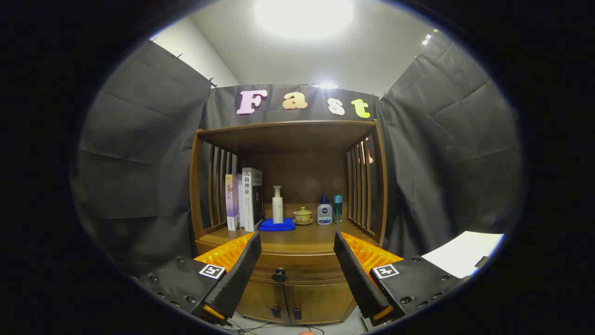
Measured from the camera, the dark knob near 279,274 is 0.301 meters away.
Between the wooden cabinet near 288,139 and pixel 373,80, the lens is nearest to the wooden cabinet near 288,139.
The teal bottle near 338,208 appears at a camera distance of 0.598 meters.
The distance of the dark knob near 279,274 from the white pump bottle near 277,204 is about 0.327 meters.
From where the picture was taken, the countertop stand upright books near 245,200 is about 0.508 meters away.
